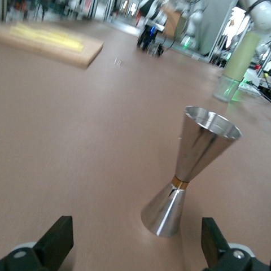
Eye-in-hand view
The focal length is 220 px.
Does the steel jigger located at x=192, y=164 sit on the left-hand side of the gripper in this picture? -> nope
Along the gripper's forward direction, how far do the fingertips have left to the steel jigger located at x=192, y=164? (Unit: inches) Leave out the unit. -> 0.4
Given the wrist camera frame, should the end effector be moved up or down to point directly at the steel jigger located at x=192, y=164? -> up
